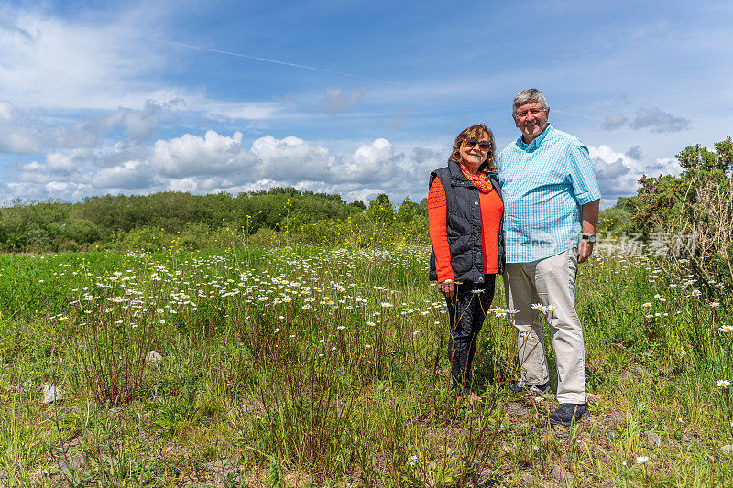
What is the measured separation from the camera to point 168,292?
5.45 m

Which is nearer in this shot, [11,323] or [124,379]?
[124,379]

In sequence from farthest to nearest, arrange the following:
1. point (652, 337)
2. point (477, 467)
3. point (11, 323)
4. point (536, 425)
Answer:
point (11, 323)
point (652, 337)
point (536, 425)
point (477, 467)

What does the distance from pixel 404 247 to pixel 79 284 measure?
6.43 metres

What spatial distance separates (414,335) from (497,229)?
1.57m

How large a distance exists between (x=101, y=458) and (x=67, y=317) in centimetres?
314

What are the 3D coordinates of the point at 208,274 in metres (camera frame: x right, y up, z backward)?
(-2.39, -0.46, -6.52)

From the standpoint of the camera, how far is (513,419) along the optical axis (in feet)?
9.82

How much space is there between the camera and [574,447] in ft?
8.40

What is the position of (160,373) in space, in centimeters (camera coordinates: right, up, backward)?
(-176, -111, -370)

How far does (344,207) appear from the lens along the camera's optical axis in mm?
47750

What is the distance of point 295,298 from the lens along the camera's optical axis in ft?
15.9

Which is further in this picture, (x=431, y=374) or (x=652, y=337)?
(x=652, y=337)

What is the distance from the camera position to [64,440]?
2840 millimetres

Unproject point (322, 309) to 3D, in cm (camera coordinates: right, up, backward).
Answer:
(-36, -54, -352)

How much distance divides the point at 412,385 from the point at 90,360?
104 inches

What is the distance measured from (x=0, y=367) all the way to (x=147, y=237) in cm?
1842

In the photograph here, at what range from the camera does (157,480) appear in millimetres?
2303

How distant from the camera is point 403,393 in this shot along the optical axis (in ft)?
10.3

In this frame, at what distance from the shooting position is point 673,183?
6074 mm

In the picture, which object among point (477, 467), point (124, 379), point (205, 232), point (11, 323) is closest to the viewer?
point (477, 467)

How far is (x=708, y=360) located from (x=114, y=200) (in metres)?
37.2

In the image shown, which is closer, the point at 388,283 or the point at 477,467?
the point at 477,467
